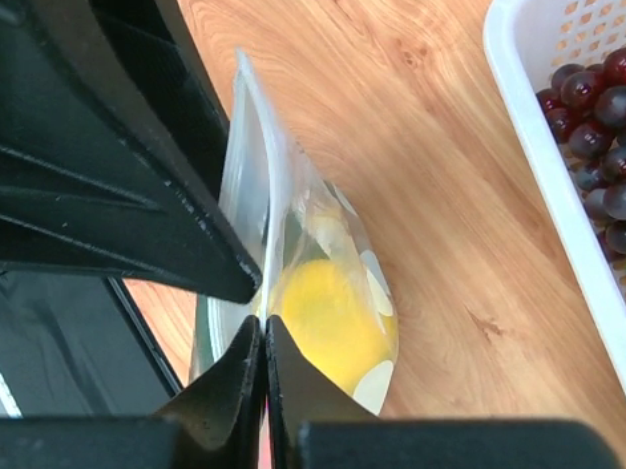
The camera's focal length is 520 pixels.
Which lies at a shorter distance from the camera: the surface at 407,105 or the surface at 532,164?
=> surface at 532,164
Depth estimate for the surface at 129,299, please. Give it in inches. Leave out the unit.
=> 15.3
What's the depth to the surface at 190,52 in inches? Leave out the unit.
=> 5.2
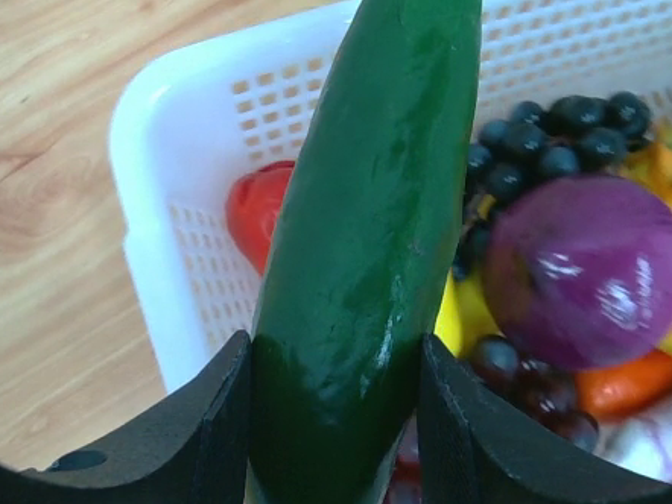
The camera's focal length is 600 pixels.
Which lies at a shorter distance from the camera: the surface at 580,327 or the surface at 350,116?
=> surface at 350,116
Depth estimate for the surface at 549,195, please. Give it in inches. Leave out the unit.
=> 9.0
What's the depth to the surface at 233,260 in inches? Leave out the unit.
=> 10.9
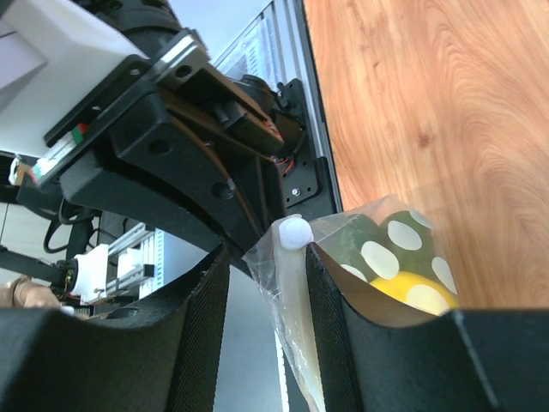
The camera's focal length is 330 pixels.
Which lies at a shorter distance from the camera: the surface at 203,15 or the surface at 81,294?
=> surface at 203,15
Depth estimate for the surface at 57,154, please. Give it in inches. Leave out the unit.
=> 4.6
What's the depth to the surface at 171,384 in inches? Leave out the unit.
=> 2.6
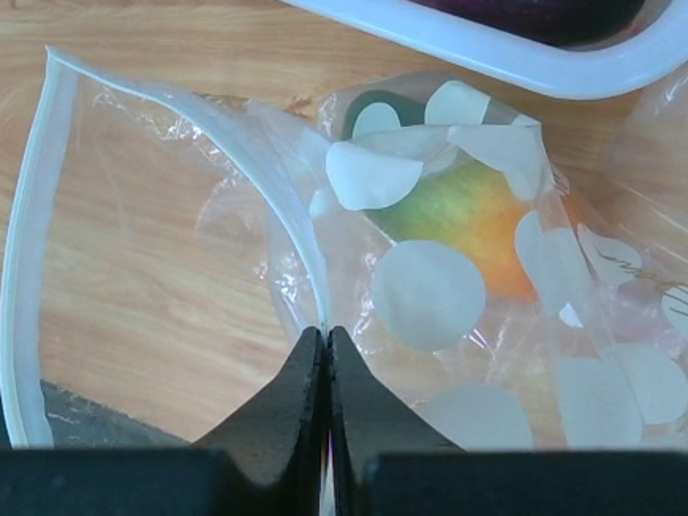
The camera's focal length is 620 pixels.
Which lies at a shorter distance from the camera: the surface at 563,29 or the surface at 362,421?
=> surface at 362,421
Depth estimate for the surface at 130,303, please. Give it in inches. Leave out the unit.
=> 15.2
What's the depth to the surface at 636,255 in inches? Leave out the unit.
=> 10.3
